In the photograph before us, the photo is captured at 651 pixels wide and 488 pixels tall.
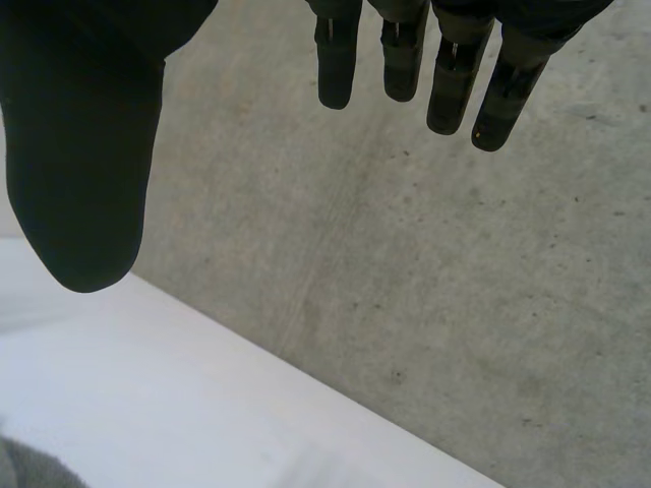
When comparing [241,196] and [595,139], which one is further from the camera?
[241,196]

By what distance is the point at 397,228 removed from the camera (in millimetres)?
676

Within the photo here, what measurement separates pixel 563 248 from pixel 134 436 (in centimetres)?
61.5

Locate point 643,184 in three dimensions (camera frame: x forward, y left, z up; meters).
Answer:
(0.563, -0.456, 0.080)

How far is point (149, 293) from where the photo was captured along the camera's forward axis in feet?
2.59

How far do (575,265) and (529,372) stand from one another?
0.575ft

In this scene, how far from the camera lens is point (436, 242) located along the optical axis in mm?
655

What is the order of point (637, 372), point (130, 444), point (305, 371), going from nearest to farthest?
point (130, 444)
point (637, 372)
point (305, 371)

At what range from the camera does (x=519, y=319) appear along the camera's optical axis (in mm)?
612

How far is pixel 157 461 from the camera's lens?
39.3 centimetres

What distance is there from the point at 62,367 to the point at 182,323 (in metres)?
0.25

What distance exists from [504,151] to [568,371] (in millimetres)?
345

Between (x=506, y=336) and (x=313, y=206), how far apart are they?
14.99 inches

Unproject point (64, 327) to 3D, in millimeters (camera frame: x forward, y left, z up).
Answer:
(558, 361, -122)

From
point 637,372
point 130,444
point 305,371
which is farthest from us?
point 305,371

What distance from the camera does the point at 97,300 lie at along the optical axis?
678 millimetres

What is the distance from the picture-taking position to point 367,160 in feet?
2.28

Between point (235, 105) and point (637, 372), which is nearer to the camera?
point (637, 372)

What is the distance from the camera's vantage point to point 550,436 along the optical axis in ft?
1.96

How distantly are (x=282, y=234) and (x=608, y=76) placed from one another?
56.7 cm

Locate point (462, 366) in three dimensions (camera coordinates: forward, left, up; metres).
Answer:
(0.638, -0.224, -0.201)

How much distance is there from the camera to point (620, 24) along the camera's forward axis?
57.5 cm

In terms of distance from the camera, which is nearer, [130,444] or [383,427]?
[130,444]
